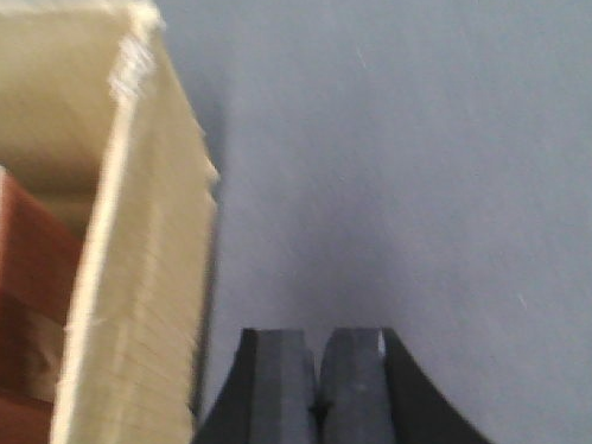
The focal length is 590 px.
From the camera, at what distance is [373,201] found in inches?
17.12

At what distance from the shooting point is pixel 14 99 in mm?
314

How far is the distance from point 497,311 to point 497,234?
0.057m

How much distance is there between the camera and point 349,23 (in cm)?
50.4

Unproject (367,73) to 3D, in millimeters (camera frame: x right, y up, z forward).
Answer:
(59, 123, 482)

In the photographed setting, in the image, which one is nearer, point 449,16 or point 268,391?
point 268,391

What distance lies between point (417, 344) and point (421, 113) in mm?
185

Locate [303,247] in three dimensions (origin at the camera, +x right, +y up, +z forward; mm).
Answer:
(5, -18, 424)

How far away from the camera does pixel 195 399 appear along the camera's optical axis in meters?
0.382

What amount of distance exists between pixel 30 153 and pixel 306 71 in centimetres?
22.8

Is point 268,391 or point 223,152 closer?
point 268,391

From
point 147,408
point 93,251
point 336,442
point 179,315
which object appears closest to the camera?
point 336,442

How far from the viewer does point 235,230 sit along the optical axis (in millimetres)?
432

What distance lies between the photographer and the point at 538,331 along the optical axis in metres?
0.389

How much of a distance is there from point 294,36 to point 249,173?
0.137m

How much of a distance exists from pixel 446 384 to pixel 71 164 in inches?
10.73

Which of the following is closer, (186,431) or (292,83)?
(186,431)

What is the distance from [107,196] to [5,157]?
0.527ft

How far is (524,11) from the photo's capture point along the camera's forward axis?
0.498m

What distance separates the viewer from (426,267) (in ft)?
1.351

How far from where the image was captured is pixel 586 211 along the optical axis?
42.2 cm

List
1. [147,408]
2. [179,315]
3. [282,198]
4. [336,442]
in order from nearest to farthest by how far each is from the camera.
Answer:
[336,442] < [147,408] < [179,315] < [282,198]

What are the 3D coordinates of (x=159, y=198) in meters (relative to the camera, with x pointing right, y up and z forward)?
(-0.068, 0.012, 0.298)
